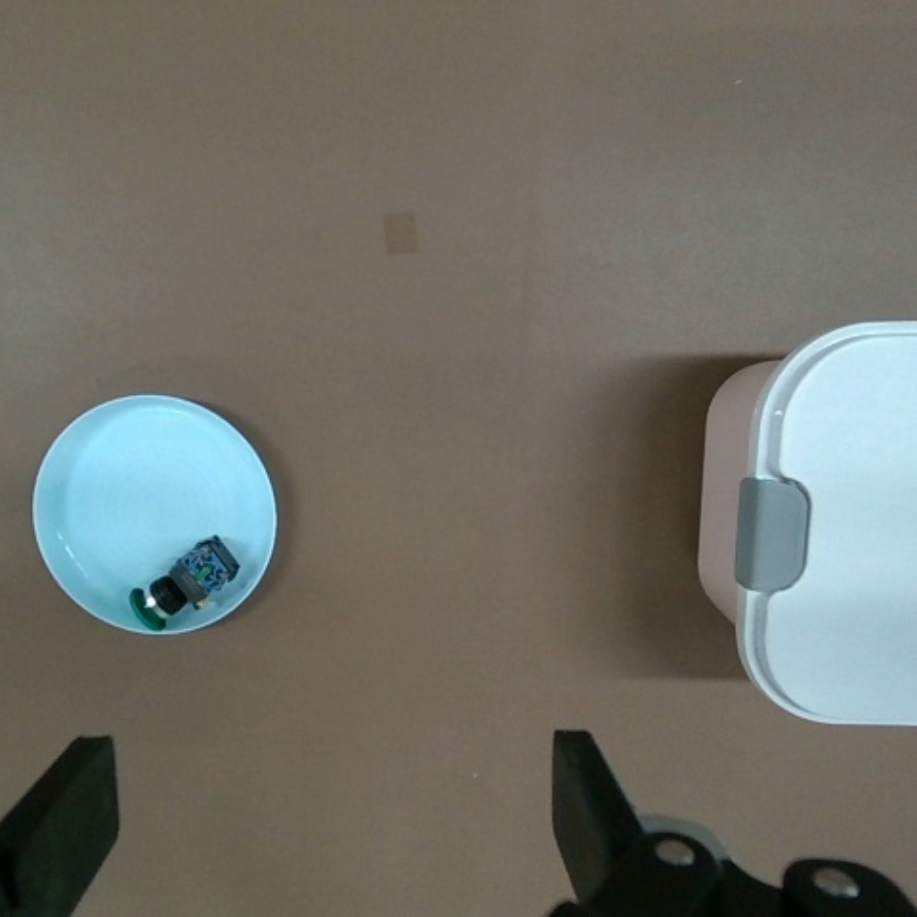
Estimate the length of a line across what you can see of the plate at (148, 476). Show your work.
Physical size ≈ 18.5 cm
Edge pixels: (33, 515), (276, 515)
Apparent size = 276 - 33 = 243 px
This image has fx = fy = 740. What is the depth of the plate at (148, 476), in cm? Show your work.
Depth = focal length · physical size / apparent size = 740 · 18.5 / 243 = 56.3 cm
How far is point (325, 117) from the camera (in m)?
0.537
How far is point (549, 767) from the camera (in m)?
0.604
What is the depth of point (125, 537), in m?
0.578
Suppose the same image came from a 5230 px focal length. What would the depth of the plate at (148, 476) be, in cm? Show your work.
Depth = focal length · physical size / apparent size = 5230 · 18.5 / 243 = 398.2 cm
